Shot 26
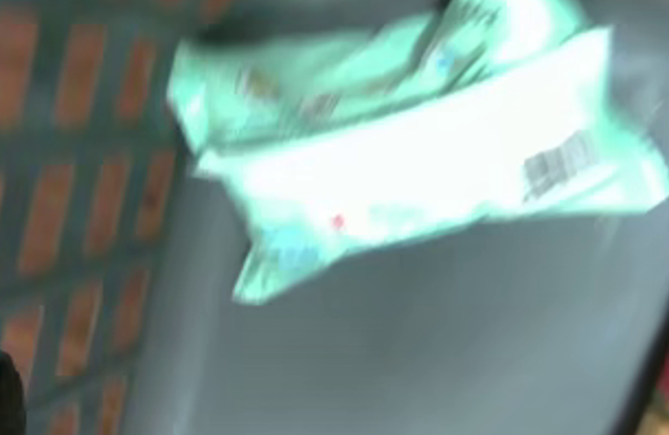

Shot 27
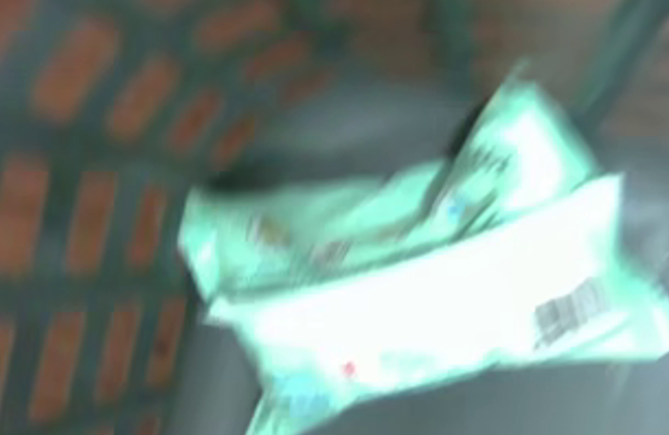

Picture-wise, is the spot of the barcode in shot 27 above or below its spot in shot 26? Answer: below
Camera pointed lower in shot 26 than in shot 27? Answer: yes
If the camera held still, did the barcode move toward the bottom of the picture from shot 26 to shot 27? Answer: yes
